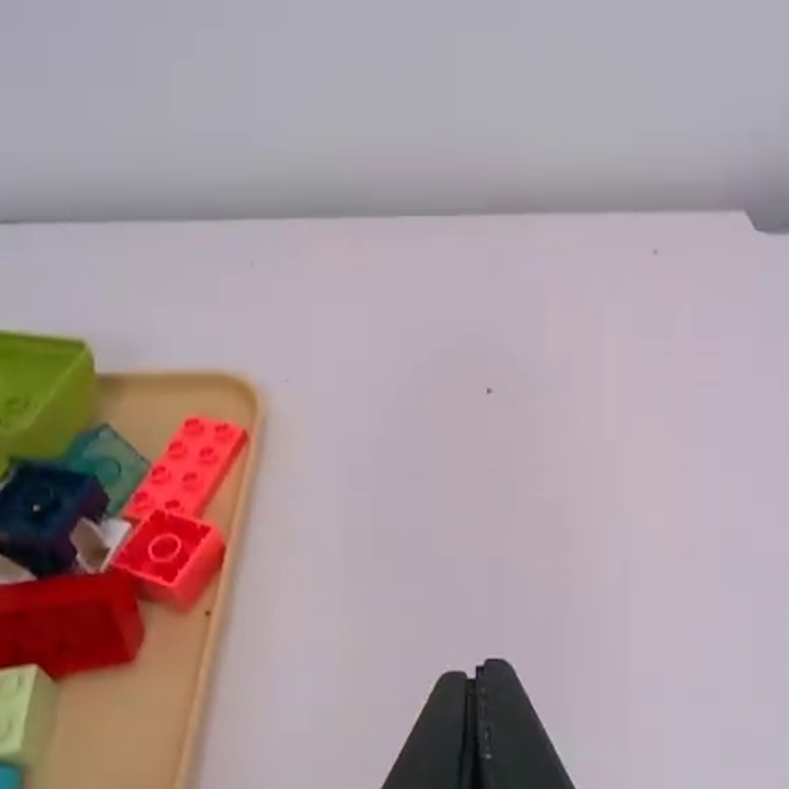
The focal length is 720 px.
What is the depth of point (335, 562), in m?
0.316
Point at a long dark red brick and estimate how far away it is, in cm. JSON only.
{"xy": [41, 621], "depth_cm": 26.1}
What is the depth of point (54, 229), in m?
0.490
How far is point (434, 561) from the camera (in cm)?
31.7
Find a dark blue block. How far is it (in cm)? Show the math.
Pixel: (41, 513)
Opposite edges: (16, 562), (67, 469)
Apparent size = sqrt((67 - 16)^2 + (562 - 469)^2) = 106 px
Physical size: about 3.9 cm
Depth = focal length * physical size / apparent size = 720 * 3.9 / 106 = 26.5 cm
